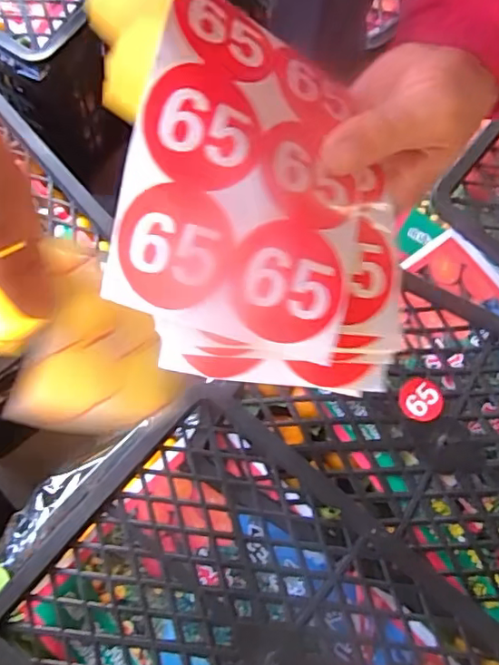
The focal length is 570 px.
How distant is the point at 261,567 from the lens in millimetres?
601

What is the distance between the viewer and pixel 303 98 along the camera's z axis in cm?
27.7

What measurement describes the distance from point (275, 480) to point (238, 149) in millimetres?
450

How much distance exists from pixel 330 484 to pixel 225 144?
1.546 feet

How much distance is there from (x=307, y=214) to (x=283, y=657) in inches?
19.43

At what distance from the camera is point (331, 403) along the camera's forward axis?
662 millimetres

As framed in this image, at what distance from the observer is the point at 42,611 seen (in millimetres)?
547

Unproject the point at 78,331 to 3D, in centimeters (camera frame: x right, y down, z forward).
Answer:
(-10.5, 0.0, 34.1)

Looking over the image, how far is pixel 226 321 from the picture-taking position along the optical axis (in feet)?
0.811

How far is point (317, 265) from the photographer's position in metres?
0.253

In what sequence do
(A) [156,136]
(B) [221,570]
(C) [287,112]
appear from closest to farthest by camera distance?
(A) [156,136], (C) [287,112], (B) [221,570]

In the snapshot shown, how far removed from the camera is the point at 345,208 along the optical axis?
264 mm

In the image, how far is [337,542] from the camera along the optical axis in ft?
1.978

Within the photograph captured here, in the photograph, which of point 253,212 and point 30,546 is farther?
point 30,546

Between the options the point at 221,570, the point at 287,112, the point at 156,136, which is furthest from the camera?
the point at 221,570

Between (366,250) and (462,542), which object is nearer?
(366,250)

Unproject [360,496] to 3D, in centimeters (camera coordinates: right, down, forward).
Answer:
(12.2, 18.2, 62.6)

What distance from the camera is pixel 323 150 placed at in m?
0.266

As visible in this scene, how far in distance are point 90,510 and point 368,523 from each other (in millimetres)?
301

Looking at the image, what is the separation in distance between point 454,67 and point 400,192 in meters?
0.059

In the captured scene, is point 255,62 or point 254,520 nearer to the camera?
point 255,62

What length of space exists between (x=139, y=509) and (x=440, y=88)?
0.511 m

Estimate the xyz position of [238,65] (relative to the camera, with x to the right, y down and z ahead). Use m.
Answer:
(-0.006, -0.117, 0.259)
